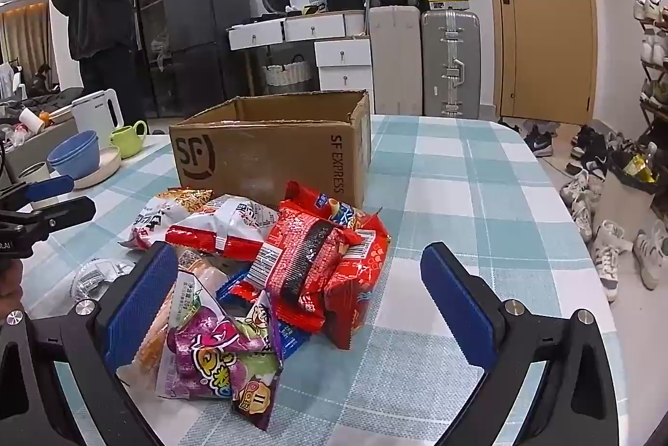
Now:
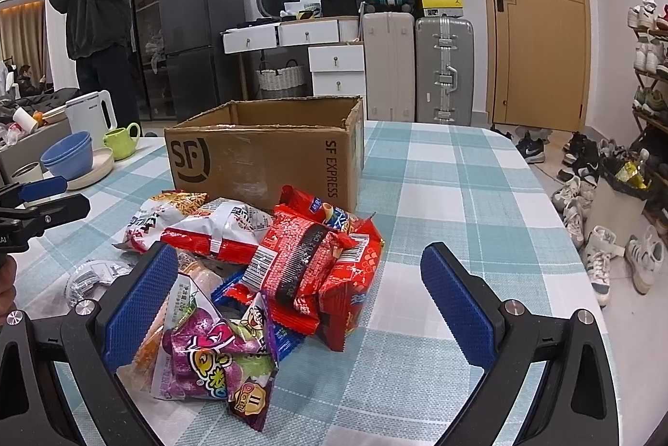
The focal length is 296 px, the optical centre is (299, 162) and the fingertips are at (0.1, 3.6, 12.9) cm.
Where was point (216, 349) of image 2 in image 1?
[220, 348]
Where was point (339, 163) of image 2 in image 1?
[345, 157]
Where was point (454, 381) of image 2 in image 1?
[461, 379]
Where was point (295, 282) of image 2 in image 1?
[300, 279]
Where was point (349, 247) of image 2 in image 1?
[355, 244]
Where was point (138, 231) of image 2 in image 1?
[144, 229]
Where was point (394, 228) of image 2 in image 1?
[401, 223]
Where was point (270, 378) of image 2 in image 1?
[275, 376]
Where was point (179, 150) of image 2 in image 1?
[184, 148]
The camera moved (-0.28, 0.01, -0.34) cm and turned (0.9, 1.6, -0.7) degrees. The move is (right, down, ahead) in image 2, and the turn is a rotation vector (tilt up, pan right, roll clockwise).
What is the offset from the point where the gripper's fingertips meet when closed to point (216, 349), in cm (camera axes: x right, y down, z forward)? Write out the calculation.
Same point in image 1: (220, 348)
Lens distortion: too large to triangulate
Estimated depth ≈ 14.5 cm
Right of the camera ≈ -4.9 cm
Down from the camera ≈ 11.1 cm
From the fingertips = (right, down, depth) - fingertips = (-4.9, 11.1, 14.5) - (0.1, 3.6, 12.9) = (-5.0, 7.5, 1.6) cm
Would closing now pinch that exact spot? no
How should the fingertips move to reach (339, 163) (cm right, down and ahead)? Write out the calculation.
Same point in image 1: (345, 157)
Lens distortion: small
Without the rotation = (345, 157) rotated by (-0.9, -1.6, 0.7) degrees = (337, 162)
Shift in x = 337 - 339 = -2 px, too small to triangulate
Estimated depth ≈ 27.8 cm
Right of the camera = (x - centre x) × depth / focal length = (339 - 299) × 27.8 / 296 = 3.8 cm
Down from the camera = (y - centre y) × depth / focal length = (163 - 162) × 27.8 / 296 = 0.1 cm
From the fingertips = (right, down, depth) - fingertips = (3.8, 0.1, 27.8) - (0.1, 3.6, 12.9) = (3.7, -3.5, 14.9) cm
Would closing now pinch that exact spot? no
